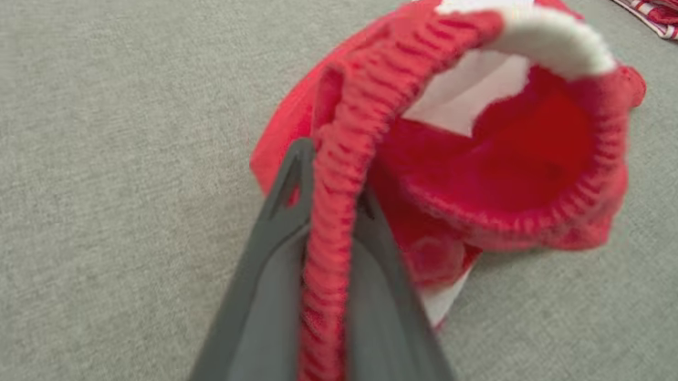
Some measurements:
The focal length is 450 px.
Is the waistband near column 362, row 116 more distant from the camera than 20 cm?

nope

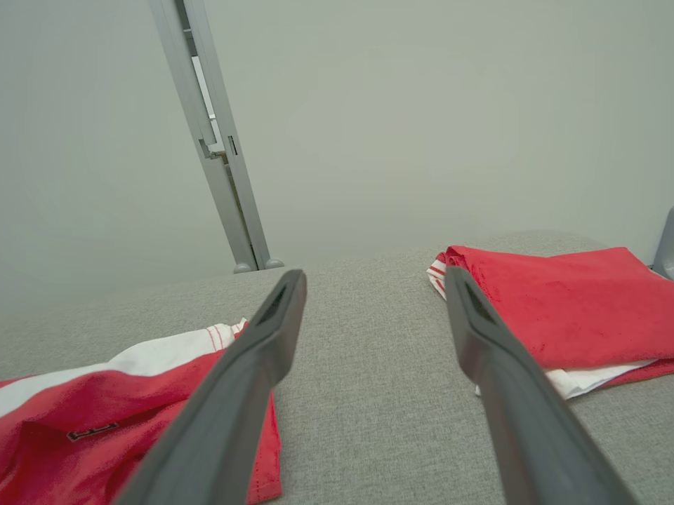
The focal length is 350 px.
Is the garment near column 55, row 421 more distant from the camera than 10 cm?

yep

